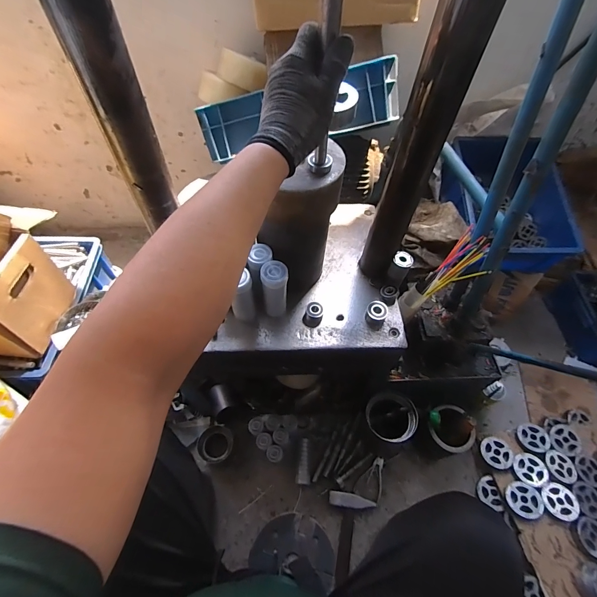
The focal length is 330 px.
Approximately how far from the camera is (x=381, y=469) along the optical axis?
0.88m

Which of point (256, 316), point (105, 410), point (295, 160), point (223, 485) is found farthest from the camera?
point (223, 485)

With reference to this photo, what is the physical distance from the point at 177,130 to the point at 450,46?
0.89 meters

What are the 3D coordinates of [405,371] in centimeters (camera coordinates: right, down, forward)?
(24.8, 17.0, 76.6)

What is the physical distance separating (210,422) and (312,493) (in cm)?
32.7

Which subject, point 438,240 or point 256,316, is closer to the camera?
point 256,316

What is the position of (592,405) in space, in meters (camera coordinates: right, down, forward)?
(0.869, 0.316, 0.974)

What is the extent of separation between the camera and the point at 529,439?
891mm

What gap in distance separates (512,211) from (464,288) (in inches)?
8.94

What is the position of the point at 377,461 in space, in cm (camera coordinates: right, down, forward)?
(21.1, 44.0, 88.7)

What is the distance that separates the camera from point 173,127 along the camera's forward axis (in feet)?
3.32

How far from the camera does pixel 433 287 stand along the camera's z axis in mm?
671

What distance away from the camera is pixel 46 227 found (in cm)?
124.3

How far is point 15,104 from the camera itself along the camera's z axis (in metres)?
0.91

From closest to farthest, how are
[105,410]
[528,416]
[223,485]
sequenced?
[105,410], [223,485], [528,416]

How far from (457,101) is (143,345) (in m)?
0.45

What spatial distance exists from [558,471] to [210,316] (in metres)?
1.01

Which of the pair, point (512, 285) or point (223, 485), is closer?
point (223, 485)

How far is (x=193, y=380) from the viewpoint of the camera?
907 mm

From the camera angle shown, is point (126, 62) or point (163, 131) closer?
point (126, 62)

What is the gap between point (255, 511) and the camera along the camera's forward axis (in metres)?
0.82

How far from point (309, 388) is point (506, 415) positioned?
1.924 ft

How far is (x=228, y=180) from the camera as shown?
0.30 meters
